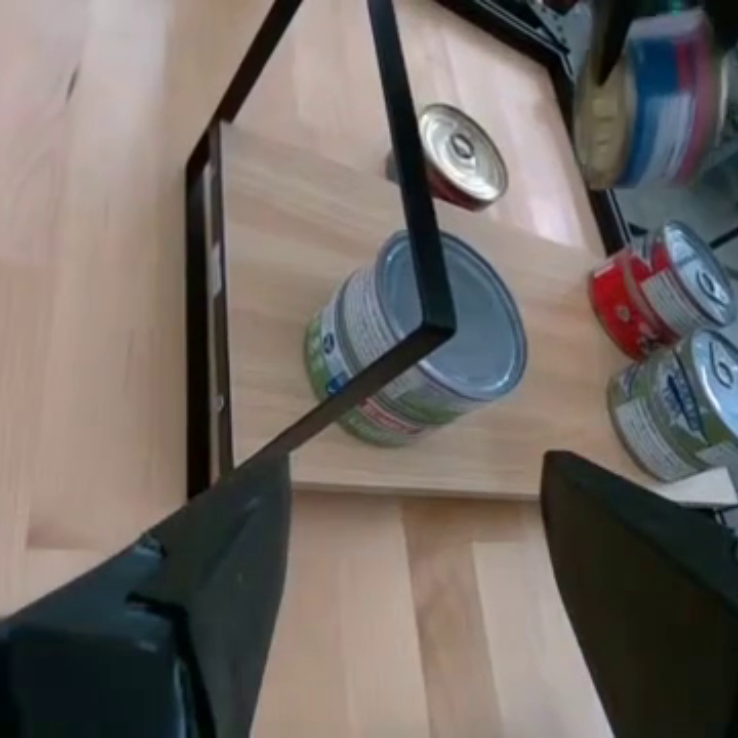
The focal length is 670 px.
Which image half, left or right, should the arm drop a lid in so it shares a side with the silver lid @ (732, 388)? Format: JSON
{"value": "right"}
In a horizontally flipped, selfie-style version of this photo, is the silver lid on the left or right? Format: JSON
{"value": "left"}
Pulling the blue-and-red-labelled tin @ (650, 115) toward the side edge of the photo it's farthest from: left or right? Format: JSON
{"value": "left"}
